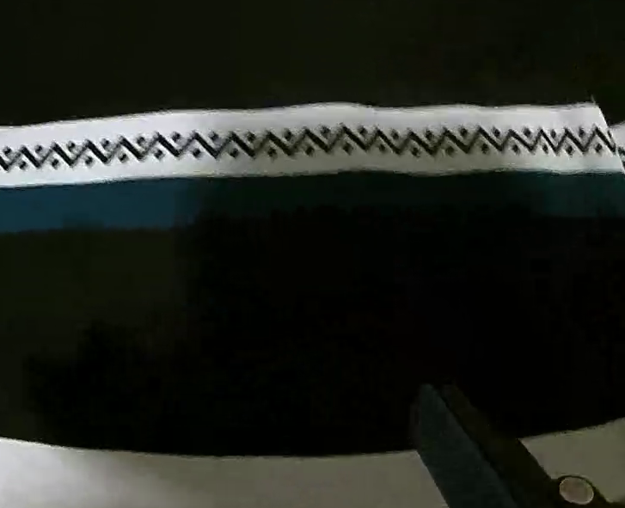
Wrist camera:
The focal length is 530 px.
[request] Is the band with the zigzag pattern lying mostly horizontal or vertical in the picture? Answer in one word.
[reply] Horizontal
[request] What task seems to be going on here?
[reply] Possibly handling a dark patterned cloth
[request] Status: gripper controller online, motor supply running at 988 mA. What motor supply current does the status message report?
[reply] 988 mA
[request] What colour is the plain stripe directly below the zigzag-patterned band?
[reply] The plain stripe is dark blue.
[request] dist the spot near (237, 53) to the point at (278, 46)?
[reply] 1.4 cm
